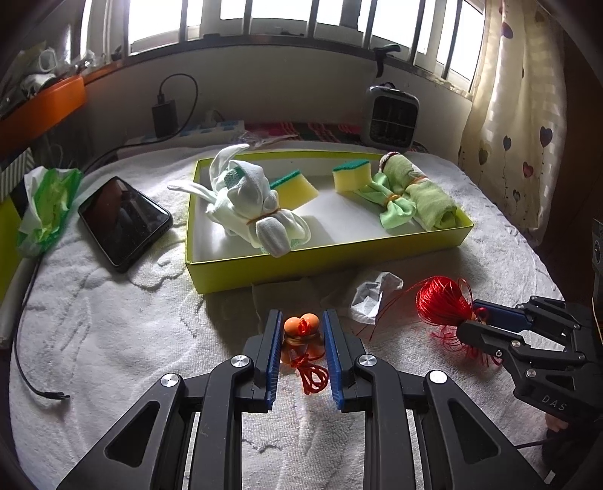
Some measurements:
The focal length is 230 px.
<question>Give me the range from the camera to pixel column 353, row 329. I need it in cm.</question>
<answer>15.6 centimetres</answer>
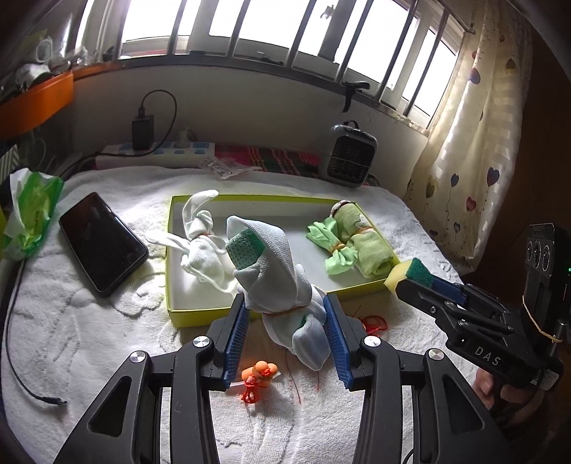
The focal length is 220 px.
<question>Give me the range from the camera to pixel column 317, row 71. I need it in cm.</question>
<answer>43.3 centimetres</answer>
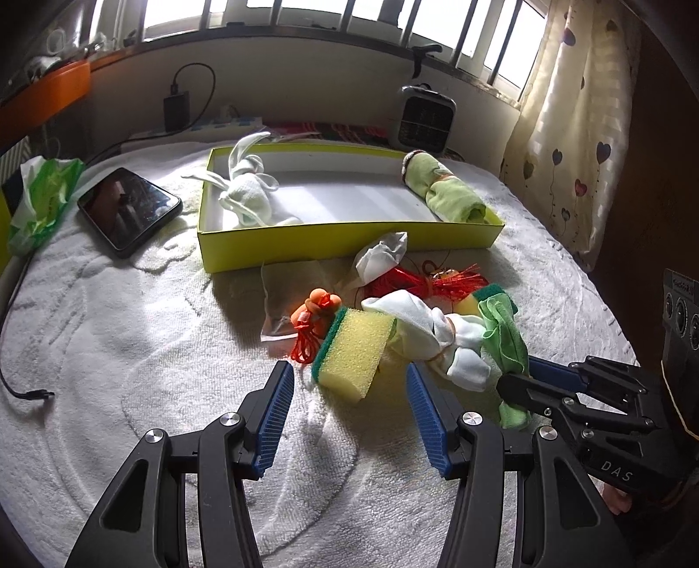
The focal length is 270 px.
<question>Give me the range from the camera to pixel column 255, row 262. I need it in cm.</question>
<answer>17.1 centimetres</answer>
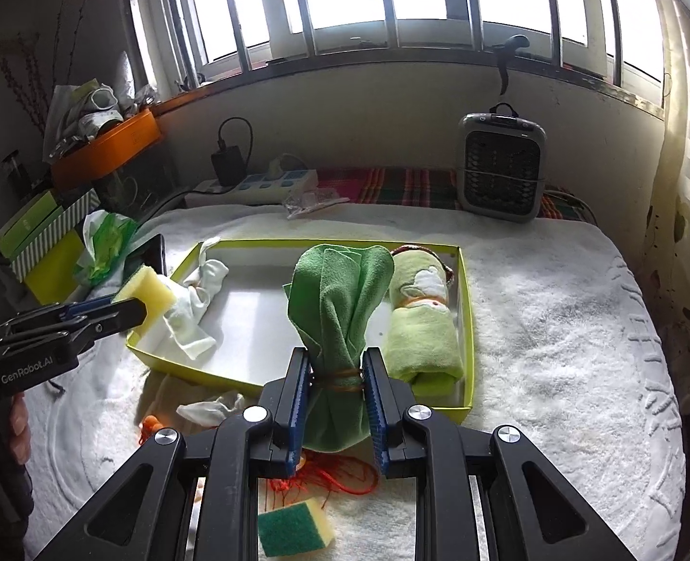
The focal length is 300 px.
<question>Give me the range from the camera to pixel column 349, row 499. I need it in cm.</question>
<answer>14.4 centimetres</answer>
